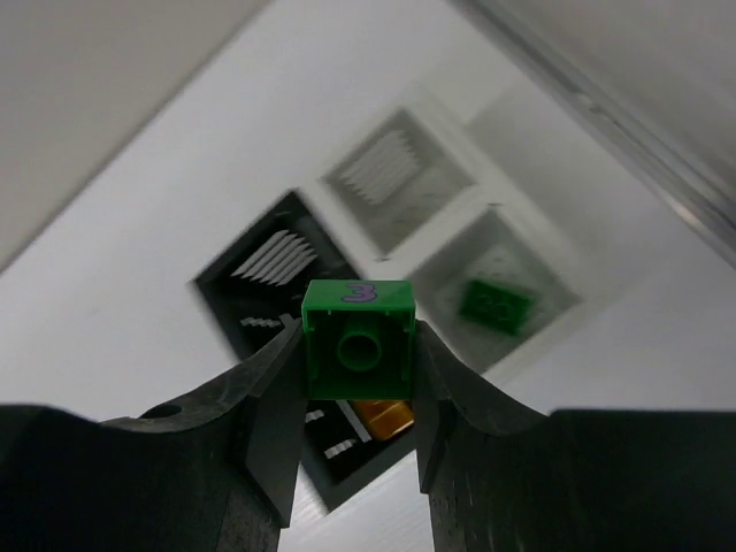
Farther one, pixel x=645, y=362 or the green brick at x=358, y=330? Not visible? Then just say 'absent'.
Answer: Pixel x=645, y=362.
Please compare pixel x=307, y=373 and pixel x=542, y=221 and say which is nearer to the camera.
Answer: Pixel x=307, y=373.
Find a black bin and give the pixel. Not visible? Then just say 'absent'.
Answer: x=271, y=263
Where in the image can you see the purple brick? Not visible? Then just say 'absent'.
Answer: absent
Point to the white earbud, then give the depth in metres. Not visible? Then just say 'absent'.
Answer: absent
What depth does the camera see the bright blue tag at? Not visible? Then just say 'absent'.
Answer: absent
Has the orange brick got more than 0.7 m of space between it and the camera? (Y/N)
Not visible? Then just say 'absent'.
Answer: N.
